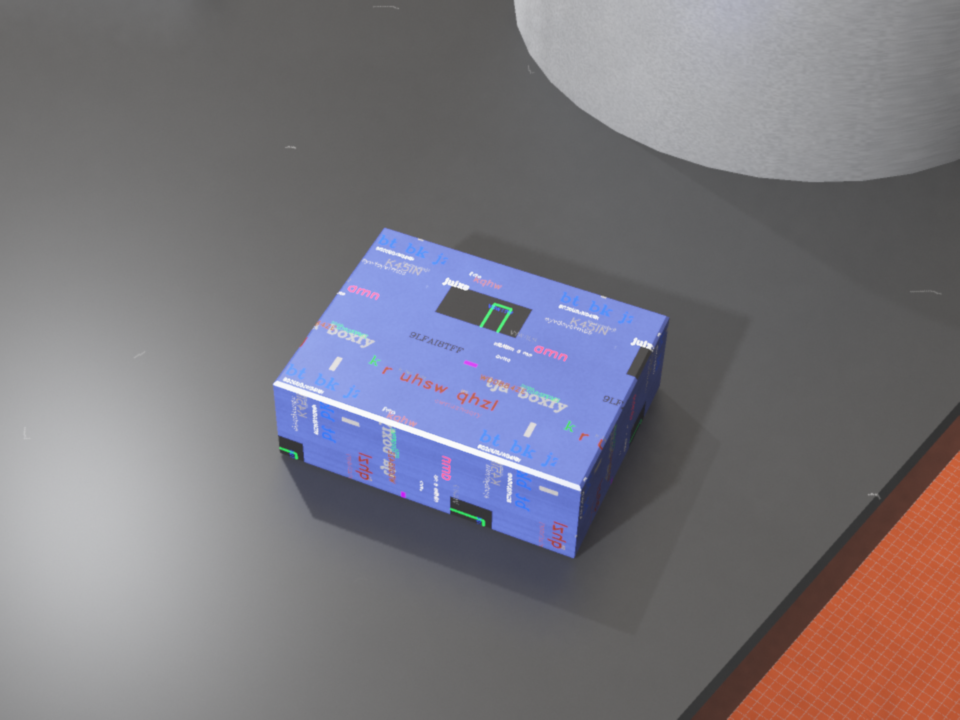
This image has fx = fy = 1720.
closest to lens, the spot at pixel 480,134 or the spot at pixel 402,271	the spot at pixel 402,271
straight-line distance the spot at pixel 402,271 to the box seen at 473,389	48 mm
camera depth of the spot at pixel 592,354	457 mm
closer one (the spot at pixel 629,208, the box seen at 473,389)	the box seen at 473,389
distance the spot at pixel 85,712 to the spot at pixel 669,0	268 mm
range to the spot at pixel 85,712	413 mm
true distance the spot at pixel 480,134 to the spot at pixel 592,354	134 mm
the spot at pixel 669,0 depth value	519 mm
